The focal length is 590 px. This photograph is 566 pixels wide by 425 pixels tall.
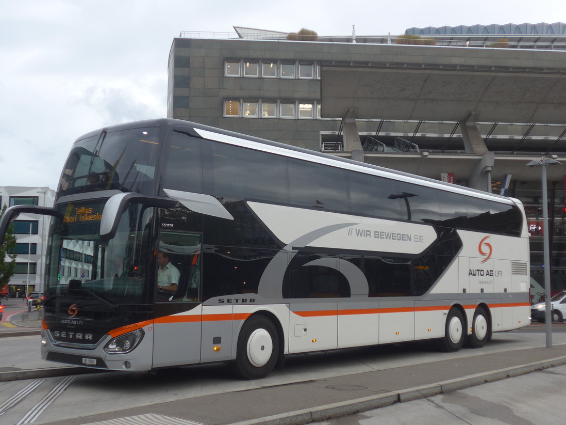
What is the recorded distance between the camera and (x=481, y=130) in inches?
1764

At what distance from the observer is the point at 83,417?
6923 millimetres

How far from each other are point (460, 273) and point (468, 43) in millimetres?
61622

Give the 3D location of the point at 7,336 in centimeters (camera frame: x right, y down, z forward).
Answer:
(-981, 442, 2110)

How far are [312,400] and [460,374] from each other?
3.93 metres

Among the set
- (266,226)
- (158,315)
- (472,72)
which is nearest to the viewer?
(158,315)

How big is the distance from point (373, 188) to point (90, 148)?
21.2 feet

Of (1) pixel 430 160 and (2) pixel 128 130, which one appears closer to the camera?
(2) pixel 128 130

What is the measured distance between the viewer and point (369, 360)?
1419 centimetres

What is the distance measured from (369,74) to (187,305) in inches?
1089

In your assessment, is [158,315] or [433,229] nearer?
[158,315]

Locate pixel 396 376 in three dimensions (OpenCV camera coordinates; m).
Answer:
(2.03, 2.93, 10.47)

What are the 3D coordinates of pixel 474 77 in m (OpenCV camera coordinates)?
(11.47, -8.09, 35.22)

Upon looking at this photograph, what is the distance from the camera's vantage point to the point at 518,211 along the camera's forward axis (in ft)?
63.4

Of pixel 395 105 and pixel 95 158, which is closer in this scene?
pixel 95 158

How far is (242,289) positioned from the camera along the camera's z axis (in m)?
10.3

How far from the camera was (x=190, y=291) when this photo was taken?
9.56 meters

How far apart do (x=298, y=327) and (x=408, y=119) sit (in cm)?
2852

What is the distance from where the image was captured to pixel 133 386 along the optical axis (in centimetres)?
993

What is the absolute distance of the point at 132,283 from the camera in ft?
29.4

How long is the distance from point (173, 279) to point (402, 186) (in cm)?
725

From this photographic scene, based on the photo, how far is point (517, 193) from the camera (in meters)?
44.5

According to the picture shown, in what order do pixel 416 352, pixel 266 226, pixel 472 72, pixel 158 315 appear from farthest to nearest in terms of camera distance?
pixel 472 72 → pixel 416 352 → pixel 266 226 → pixel 158 315
